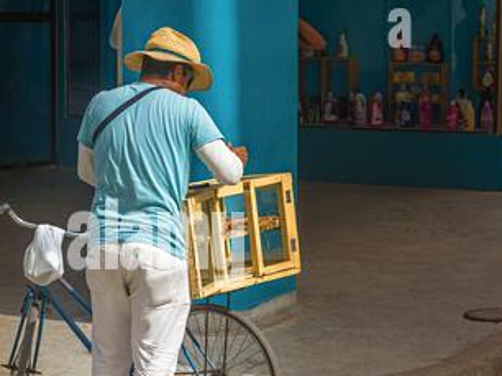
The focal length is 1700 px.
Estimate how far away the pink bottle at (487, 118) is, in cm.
1640.6
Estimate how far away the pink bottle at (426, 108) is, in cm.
1676.6
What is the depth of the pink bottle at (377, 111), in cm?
1703.1
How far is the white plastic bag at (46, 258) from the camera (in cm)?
758.2
